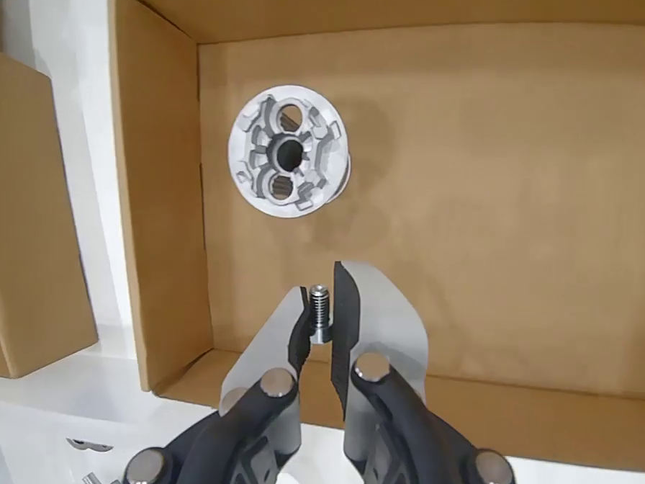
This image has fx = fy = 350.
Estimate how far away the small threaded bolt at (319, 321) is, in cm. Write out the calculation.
Real size ≈ 2.0 cm
Endpoints: (318, 284), (321, 344)
Apparent size = √((321 − 318)² + (344 − 284)²) = 60 px
Depth = focal length × real size ÷ apparent size = 350 × 2.0 ÷ 60 = 11.7 cm
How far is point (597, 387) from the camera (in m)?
0.208
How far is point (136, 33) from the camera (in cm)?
16.3
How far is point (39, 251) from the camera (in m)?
0.226
